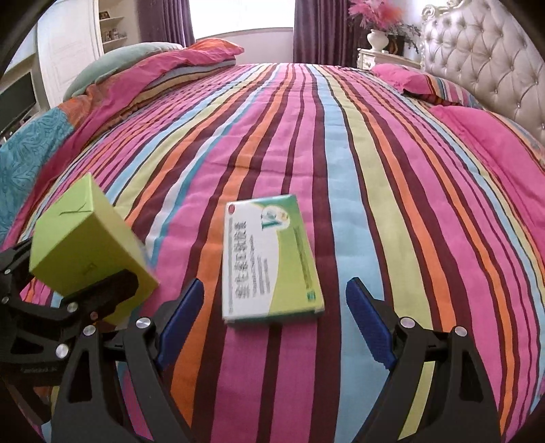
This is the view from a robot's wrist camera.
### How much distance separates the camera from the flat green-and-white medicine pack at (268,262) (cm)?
~11.4 centimeters

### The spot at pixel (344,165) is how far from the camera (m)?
~0.212 meters

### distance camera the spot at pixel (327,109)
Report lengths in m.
~0.332 meters

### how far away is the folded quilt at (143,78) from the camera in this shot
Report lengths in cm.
~43.5 centimeters

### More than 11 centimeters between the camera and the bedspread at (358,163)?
yes

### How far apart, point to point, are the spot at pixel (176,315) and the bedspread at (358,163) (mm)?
~221 millimeters

